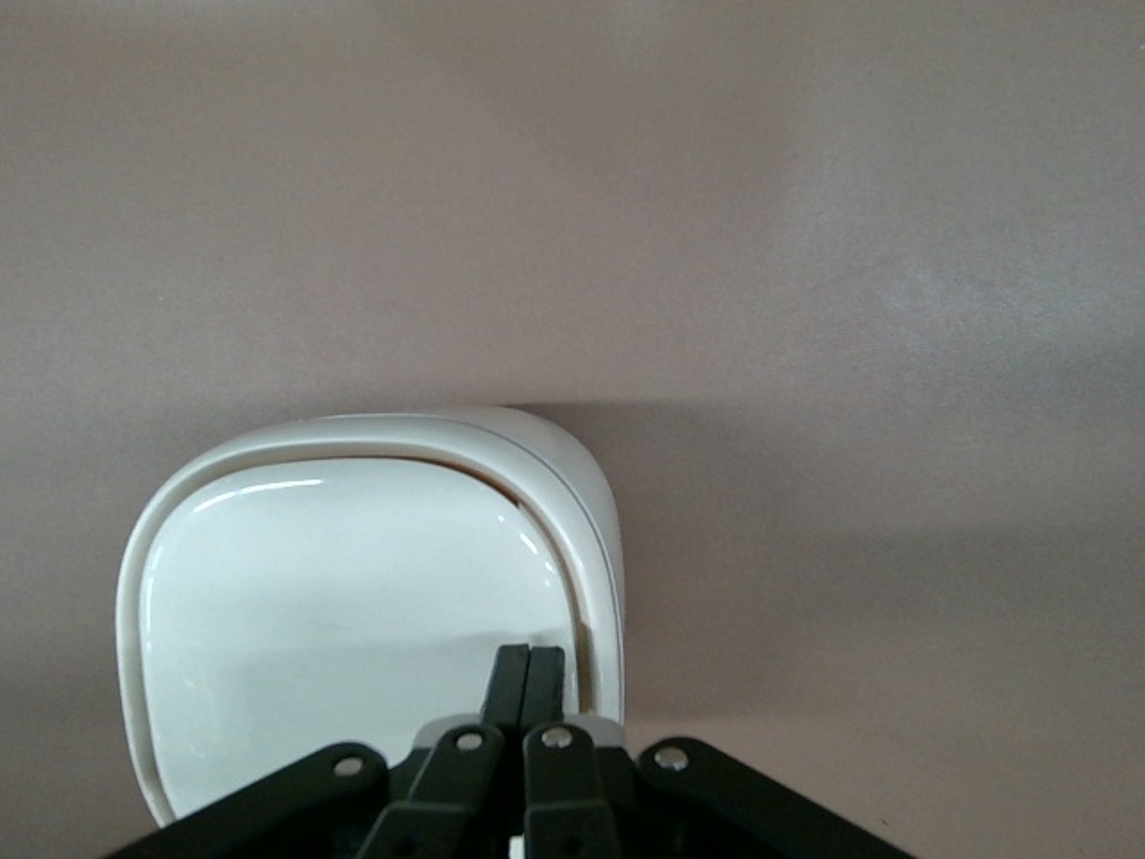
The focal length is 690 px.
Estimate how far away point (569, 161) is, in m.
0.29
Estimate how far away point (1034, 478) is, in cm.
27.9
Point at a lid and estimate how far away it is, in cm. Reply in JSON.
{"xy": [328, 600], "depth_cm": 16.7}
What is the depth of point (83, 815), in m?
0.34
